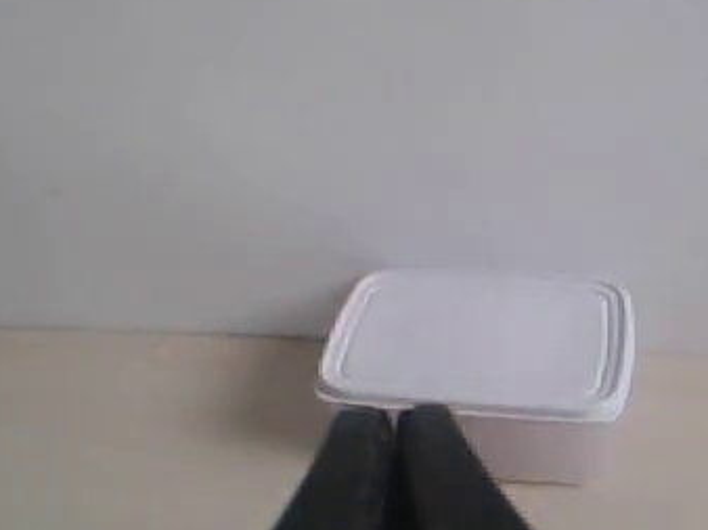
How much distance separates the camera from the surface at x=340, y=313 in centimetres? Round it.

About 74 cm.

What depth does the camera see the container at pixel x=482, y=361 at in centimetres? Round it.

About 63 cm.

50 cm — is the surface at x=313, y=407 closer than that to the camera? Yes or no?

No.

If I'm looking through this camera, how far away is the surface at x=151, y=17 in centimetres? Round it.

About 62 cm.

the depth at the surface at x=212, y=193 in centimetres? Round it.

About 69 cm.

